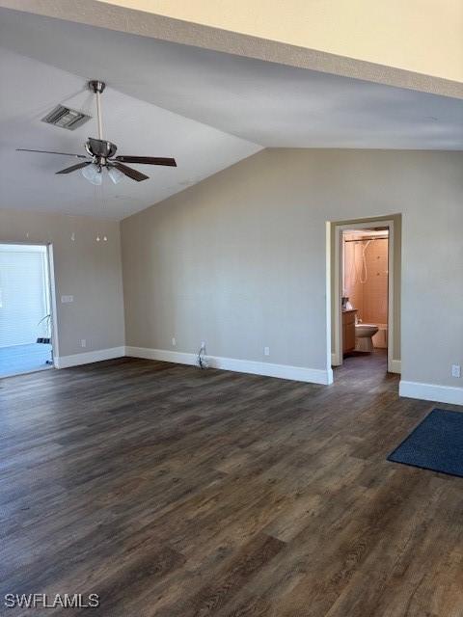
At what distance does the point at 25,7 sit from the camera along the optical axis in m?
1.41

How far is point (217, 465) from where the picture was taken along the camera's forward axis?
324 cm

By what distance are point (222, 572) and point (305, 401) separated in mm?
2875

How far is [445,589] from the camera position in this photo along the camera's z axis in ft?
6.23

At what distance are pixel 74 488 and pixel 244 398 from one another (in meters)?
2.40

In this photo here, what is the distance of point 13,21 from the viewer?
2430 mm

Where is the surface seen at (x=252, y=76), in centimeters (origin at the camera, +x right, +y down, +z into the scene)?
(13, -147, 262)

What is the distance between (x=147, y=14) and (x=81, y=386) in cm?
520

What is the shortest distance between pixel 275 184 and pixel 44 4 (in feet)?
14.9

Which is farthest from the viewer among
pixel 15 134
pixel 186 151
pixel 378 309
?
pixel 378 309

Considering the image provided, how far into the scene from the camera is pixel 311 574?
2.02 metres

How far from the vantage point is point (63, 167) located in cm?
514

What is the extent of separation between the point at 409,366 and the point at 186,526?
331cm

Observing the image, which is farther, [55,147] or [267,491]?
[55,147]

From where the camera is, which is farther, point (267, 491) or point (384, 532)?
point (267, 491)

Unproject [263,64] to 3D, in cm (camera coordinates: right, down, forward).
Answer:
(18, -139, 235)

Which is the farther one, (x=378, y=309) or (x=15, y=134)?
(x=378, y=309)

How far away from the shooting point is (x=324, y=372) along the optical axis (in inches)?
216

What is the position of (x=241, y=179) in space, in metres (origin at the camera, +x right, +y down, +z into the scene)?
(0.15, -1.89, 6.06)

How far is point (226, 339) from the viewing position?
6457 millimetres

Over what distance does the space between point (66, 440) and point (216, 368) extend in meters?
3.03

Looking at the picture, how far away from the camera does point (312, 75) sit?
94.0 inches

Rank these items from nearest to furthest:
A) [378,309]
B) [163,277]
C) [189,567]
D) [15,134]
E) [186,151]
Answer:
[189,567], [15,134], [186,151], [163,277], [378,309]
